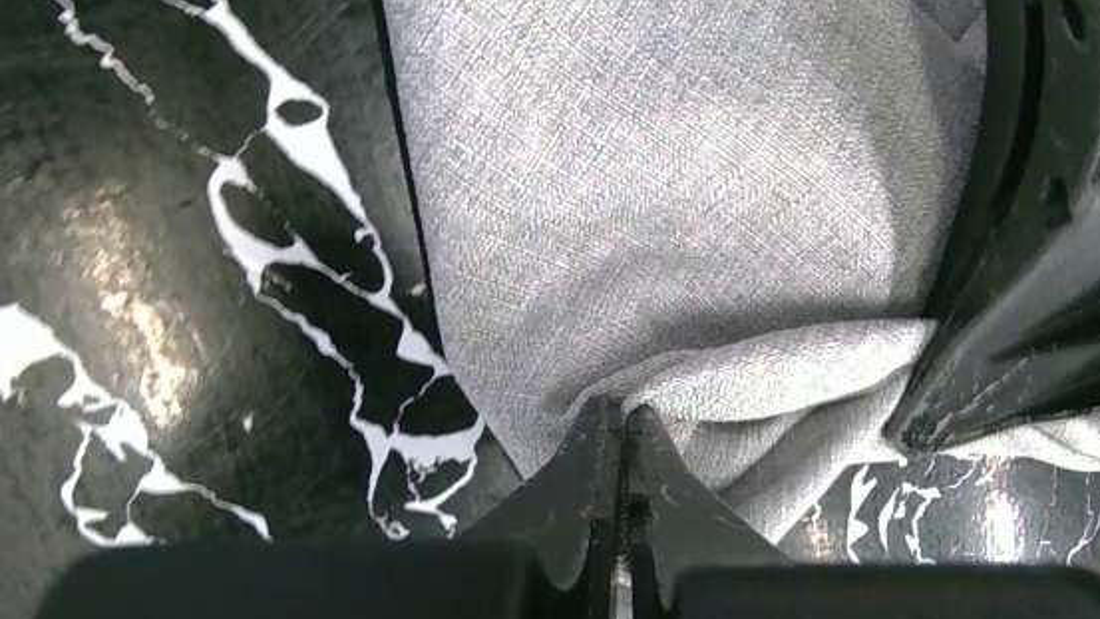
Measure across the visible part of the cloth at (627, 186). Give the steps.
Physical size ≈ 11.3 cm
Edges: (416, 186), (959, 186)
Size in pixels = 959 - 416 = 543 px
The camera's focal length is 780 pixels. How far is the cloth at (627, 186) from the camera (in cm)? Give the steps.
Distance = focal length × physical size / size in pixels = 780 × 11.3 / 543 = 16.2 cm
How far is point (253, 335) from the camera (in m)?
0.139
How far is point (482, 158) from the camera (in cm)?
14.3
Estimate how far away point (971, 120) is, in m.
0.166
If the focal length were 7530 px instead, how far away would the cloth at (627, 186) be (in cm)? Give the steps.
Distance = focal length × physical size / size in pixels = 7530 × 11.3 / 543 = 156.7 cm
